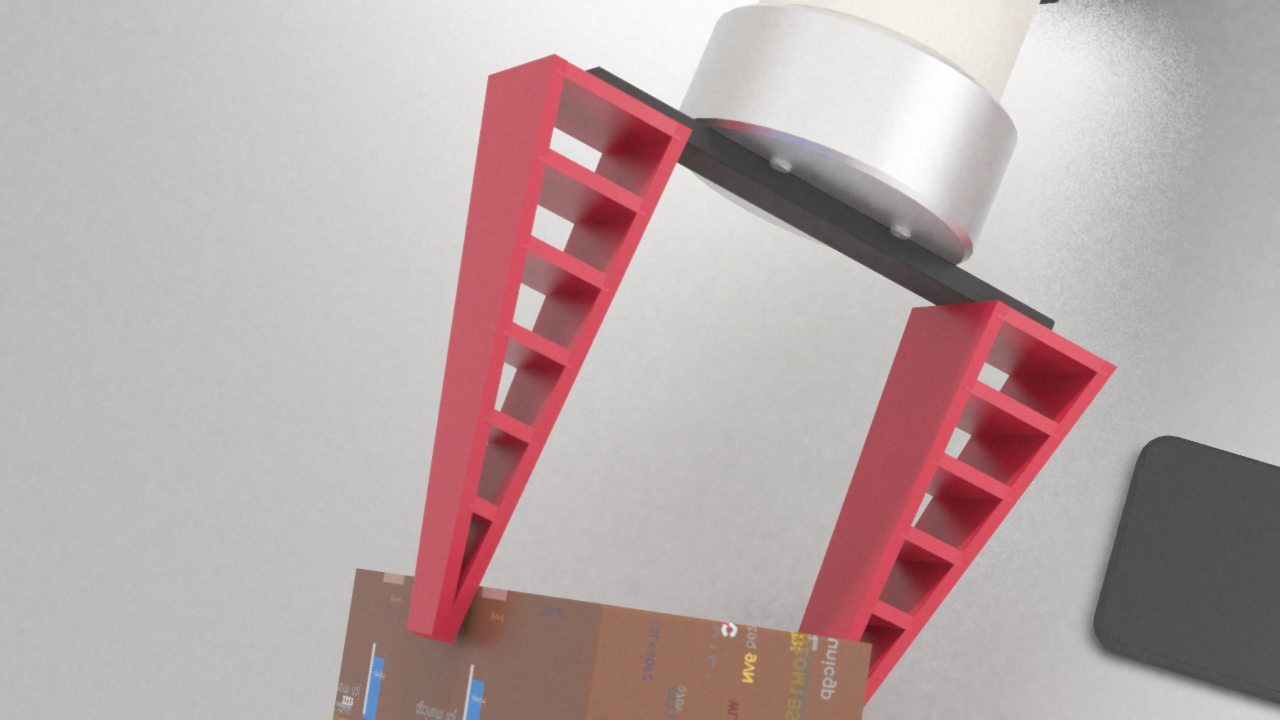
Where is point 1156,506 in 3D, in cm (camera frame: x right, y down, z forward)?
(15.9, 4.5, 85.2)

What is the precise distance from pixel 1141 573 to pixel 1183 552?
0.015 meters

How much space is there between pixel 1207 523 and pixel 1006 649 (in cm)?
7.3

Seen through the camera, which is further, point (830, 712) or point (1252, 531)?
point (1252, 531)

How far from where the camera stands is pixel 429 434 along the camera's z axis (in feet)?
2.859

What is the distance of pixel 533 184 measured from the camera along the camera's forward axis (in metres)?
0.593

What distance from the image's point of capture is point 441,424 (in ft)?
2.007

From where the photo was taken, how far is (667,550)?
858mm

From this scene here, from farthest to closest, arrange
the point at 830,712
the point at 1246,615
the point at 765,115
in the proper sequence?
the point at 1246,615
the point at 765,115
the point at 830,712

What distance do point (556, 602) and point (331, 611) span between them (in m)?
0.311

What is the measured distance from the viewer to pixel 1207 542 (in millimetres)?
848

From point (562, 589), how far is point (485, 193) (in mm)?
262

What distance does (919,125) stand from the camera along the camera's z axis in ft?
1.998

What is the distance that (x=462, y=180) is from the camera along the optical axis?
35.39 inches

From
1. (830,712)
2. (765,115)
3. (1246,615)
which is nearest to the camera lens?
(830,712)

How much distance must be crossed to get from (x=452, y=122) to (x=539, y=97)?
1.024 ft

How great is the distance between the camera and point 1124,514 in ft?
2.796

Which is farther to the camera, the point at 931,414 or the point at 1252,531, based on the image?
the point at 1252,531

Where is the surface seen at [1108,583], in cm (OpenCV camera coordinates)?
(14.3, 6.8, 84.5)

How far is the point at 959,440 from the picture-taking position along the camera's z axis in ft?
2.848

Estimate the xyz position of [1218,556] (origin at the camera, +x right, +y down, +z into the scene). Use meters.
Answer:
(0.177, 0.060, 0.846)

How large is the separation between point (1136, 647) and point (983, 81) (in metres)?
0.267
